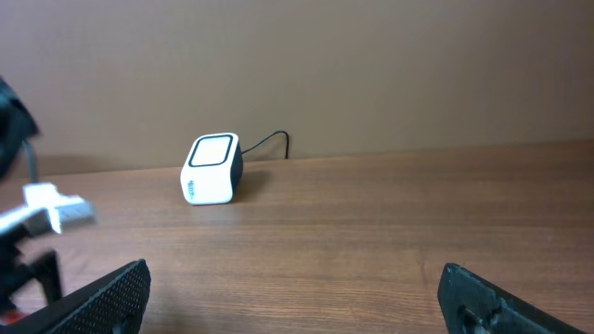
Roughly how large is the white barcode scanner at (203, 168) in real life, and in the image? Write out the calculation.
True size ≈ 10.3 cm
Endpoints: (182, 168), (242, 168)
Size in pixels = 242 - 182 = 60 px
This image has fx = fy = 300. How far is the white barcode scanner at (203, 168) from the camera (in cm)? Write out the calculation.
Depth = focal length * true size / size in pixels = 300 * 10.3 / 60 = 51.5 cm
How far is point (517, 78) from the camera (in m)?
0.520
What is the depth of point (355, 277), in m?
0.329
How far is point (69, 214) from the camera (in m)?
0.276
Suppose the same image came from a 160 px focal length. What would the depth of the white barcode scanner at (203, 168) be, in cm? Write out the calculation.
Depth = focal length * true size / size in pixels = 160 * 10.3 / 60 = 27.5 cm
